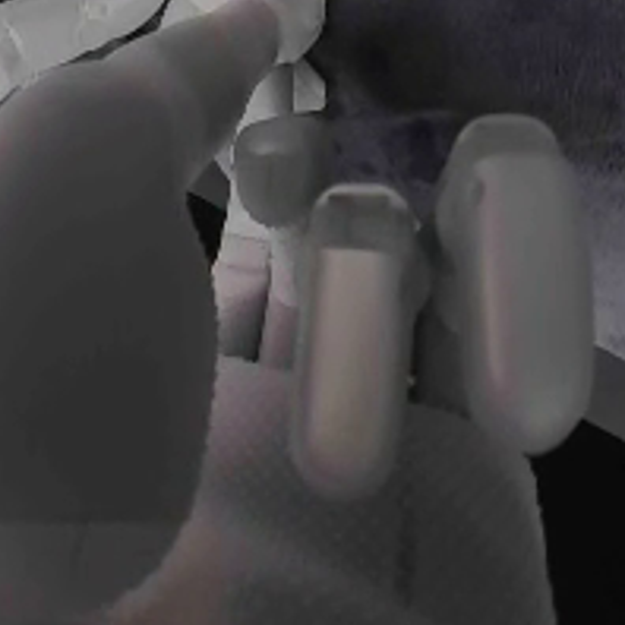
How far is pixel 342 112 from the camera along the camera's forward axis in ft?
0.50

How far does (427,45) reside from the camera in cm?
10.2

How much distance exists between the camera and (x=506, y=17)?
8.1 centimetres

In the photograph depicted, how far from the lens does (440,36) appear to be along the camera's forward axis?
0.10m

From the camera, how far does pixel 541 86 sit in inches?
3.62

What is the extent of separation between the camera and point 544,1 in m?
0.07

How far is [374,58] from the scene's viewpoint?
0.12 m

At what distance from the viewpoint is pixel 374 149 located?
0.529ft

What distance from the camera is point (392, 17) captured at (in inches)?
3.90

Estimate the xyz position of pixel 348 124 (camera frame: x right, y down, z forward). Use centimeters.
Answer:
(1.5, -5.5, 15.7)
